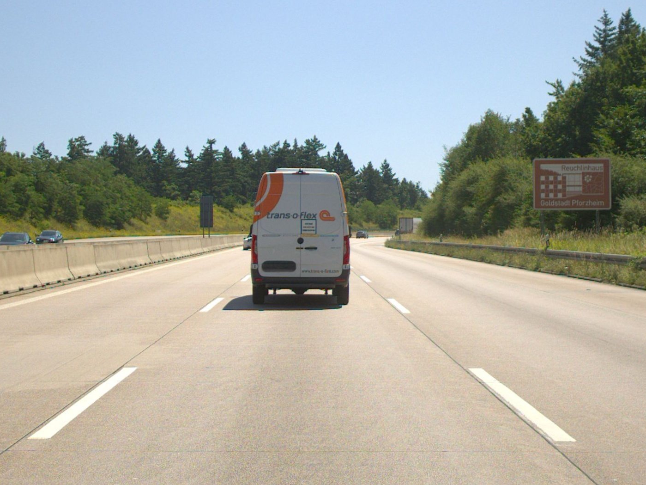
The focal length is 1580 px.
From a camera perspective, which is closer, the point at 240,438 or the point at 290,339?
the point at 240,438

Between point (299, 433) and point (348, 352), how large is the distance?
751 cm

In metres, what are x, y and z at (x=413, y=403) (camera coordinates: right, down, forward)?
(0.77, 1.37, 13.54)

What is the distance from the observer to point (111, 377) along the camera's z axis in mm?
15625

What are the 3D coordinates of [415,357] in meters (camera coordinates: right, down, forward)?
(1.07, 1.31, 18.23)

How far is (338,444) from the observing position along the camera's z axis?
35.9 feet

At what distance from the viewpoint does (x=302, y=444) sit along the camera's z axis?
35.8 ft

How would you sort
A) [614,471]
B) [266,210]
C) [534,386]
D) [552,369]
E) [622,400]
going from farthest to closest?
[266,210]
[552,369]
[534,386]
[622,400]
[614,471]

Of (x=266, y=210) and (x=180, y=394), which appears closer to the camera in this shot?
(x=180, y=394)

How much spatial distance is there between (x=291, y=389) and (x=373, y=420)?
238 cm

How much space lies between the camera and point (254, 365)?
56.2 feet

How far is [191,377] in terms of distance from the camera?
15778 mm

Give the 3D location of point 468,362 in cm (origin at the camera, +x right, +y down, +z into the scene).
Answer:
(163, 133, 1778)

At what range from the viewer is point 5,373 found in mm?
16046

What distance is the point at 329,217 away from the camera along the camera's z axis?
29.4 meters

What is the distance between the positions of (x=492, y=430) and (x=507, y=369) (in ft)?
17.0

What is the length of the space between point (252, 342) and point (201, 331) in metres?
2.30

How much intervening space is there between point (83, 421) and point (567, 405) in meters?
4.11

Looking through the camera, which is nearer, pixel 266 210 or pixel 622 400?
pixel 622 400

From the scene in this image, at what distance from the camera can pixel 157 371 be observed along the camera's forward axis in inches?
646

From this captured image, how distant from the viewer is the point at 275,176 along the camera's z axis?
96.6 feet

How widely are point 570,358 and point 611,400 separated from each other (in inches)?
176

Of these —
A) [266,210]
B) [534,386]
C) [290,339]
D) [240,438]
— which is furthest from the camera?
[266,210]
